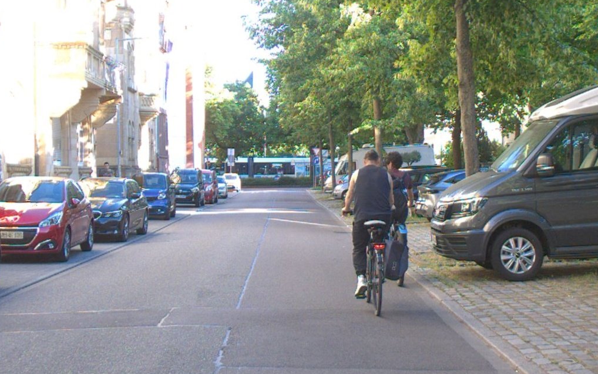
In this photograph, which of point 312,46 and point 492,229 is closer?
point 492,229

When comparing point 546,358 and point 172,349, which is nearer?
point 546,358

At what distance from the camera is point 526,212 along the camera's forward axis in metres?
12.8

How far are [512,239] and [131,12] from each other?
1352 inches

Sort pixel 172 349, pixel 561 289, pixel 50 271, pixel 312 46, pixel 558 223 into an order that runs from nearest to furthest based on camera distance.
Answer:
1. pixel 172 349
2. pixel 561 289
3. pixel 558 223
4. pixel 50 271
5. pixel 312 46

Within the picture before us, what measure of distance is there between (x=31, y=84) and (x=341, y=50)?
9.78 m

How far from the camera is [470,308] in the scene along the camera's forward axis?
1066cm

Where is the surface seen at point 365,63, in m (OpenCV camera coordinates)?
(1.79, -3.16, 25.46)

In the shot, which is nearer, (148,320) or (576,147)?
(148,320)

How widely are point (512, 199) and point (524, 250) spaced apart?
26.5 inches

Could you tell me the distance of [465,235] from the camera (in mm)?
12970

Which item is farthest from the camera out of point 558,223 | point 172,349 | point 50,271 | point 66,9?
point 66,9

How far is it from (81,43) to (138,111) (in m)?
18.6

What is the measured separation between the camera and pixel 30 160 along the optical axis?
28481 mm

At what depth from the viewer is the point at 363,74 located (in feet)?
83.0

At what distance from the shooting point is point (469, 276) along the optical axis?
1364 cm

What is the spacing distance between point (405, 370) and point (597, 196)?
6328mm

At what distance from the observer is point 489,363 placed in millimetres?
7770

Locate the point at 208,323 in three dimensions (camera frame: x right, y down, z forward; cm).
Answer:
(-92, 132, 969)

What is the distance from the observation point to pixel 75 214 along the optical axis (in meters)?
17.7

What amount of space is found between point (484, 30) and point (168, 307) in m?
9.34

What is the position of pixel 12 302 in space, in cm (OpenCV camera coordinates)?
(-365, 140, 1214)

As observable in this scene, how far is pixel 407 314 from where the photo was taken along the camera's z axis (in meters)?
10.3
